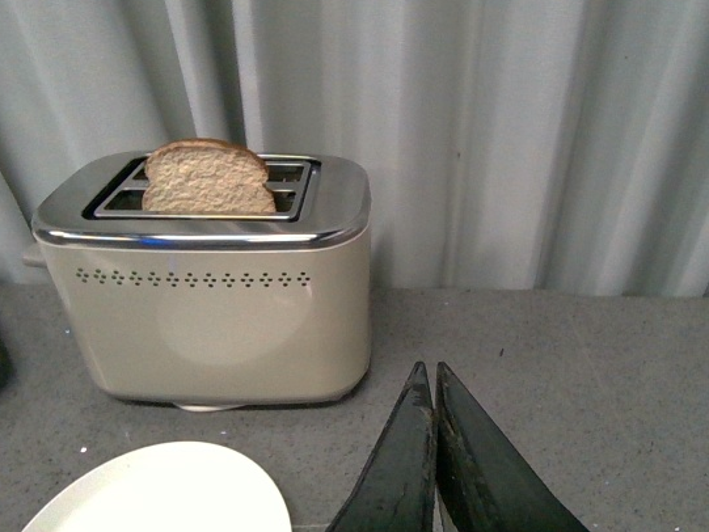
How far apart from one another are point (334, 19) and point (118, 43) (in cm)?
20.4

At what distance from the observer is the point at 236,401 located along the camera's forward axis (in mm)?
454

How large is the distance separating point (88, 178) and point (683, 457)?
540 millimetres

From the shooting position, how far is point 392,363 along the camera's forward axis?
20.29 inches

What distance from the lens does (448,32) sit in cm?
50.2

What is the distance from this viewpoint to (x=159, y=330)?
0.409 metres

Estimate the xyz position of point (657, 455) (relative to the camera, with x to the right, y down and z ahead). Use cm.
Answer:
(24.8, 15.5, 41.7)

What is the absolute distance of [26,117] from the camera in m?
0.557

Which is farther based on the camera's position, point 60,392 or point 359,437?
point 60,392

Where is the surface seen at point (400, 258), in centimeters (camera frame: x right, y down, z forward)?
(5.4, -0.9, 61.5)

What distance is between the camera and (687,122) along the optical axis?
0.513 m

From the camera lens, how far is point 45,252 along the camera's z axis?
1.252 feet

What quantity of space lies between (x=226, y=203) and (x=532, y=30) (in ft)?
1.057

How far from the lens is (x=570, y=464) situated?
0.412 metres

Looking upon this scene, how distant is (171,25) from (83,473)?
1.309 feet

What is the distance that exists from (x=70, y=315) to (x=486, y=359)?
0.373m

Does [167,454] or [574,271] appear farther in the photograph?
[574,271]

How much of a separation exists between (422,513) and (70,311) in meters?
0.415

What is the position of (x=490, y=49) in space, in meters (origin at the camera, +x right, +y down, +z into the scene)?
(0.136, -0.217, 0.511)

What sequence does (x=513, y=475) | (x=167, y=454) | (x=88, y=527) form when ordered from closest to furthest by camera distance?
(x=513, y=475) → (x=88, y=527) → (x=167, y=454)

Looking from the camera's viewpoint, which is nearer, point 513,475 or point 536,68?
point 513,475

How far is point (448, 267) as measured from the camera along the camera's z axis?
0.660 m

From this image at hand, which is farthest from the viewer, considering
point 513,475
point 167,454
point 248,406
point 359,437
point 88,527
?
point 248,406
